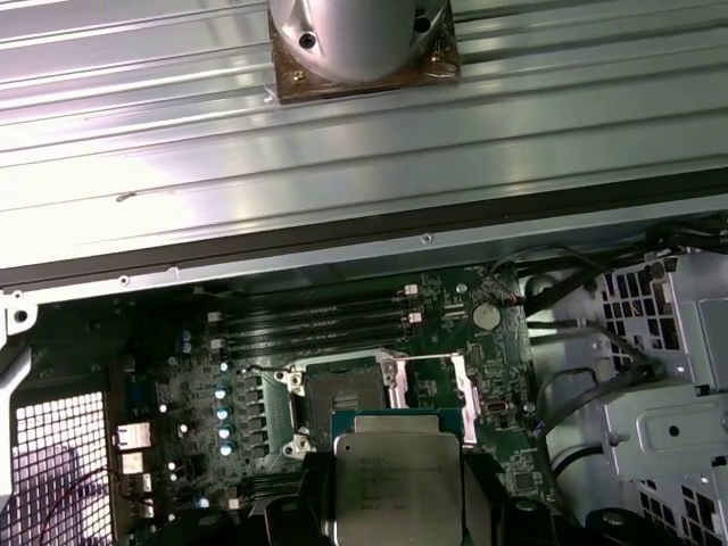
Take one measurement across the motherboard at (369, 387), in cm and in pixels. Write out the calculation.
True size ≈ 28.7 cm
Edges: (153, 396), (532, 381)
Size in pixels = √((532 - 153)² + (396 - 381)²) = 379 px
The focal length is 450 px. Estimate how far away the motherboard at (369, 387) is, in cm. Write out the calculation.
Depth = focal length · true size / size in pixels = 450 · 28.7 / 379 = 34.1 cm
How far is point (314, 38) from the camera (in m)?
0.359
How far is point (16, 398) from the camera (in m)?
0.235
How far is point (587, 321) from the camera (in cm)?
35.1
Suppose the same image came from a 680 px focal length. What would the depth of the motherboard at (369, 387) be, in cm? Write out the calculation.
Depth = focal length · true size / size in pixels = 680 · 28.7 / 379 = 51.5 cm
